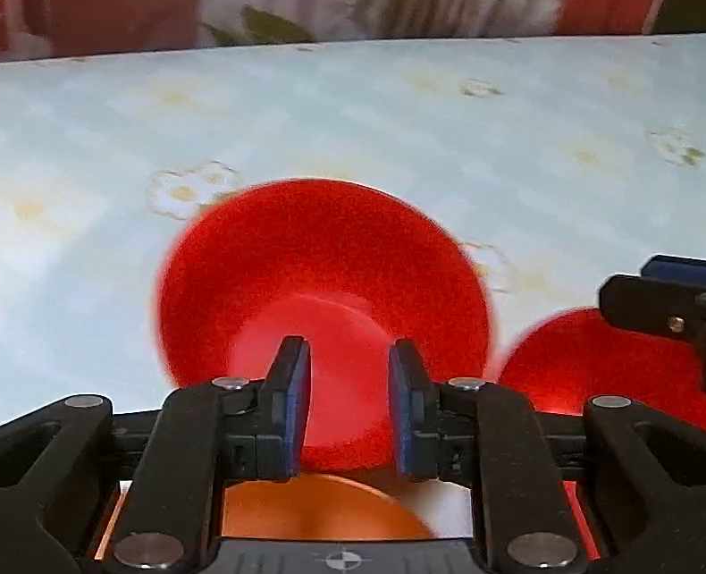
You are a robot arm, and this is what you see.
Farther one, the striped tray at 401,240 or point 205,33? I don't see a striped tray.
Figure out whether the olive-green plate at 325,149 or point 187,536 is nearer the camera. I don't see the olive-green plate anywhere in the frame.
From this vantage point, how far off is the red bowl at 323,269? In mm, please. 278 mm from the camera.
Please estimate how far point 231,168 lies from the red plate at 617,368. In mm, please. Straight line: 208 mm.
